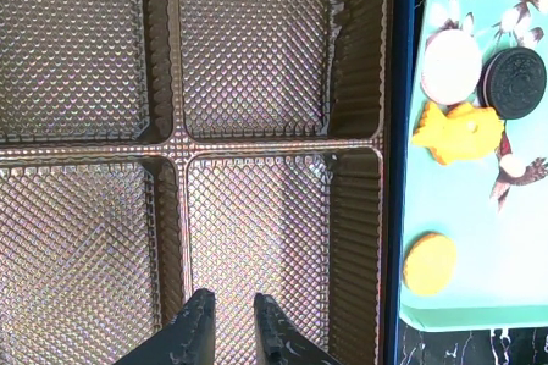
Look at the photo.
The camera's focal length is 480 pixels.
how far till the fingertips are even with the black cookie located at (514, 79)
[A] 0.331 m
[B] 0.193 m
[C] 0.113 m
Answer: [B] 0.193 m
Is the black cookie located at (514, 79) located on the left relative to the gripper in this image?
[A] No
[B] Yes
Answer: [A] No
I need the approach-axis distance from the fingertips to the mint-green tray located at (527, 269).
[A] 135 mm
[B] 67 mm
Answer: [A] 135 mm
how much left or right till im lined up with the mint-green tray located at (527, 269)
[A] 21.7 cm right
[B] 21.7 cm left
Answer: [A] 21.7 cm right
